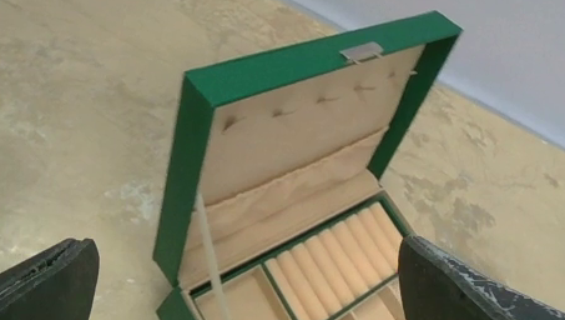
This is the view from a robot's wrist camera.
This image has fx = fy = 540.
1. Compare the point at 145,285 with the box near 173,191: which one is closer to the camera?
The box near 173,191.
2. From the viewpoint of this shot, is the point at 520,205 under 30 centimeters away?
No.
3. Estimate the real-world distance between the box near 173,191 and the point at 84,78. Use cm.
23.5 centimeters.
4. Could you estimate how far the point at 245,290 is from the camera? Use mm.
417 millimeters.
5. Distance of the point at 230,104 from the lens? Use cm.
29.9 centimeters.
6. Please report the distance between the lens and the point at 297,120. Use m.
0.372 meters.
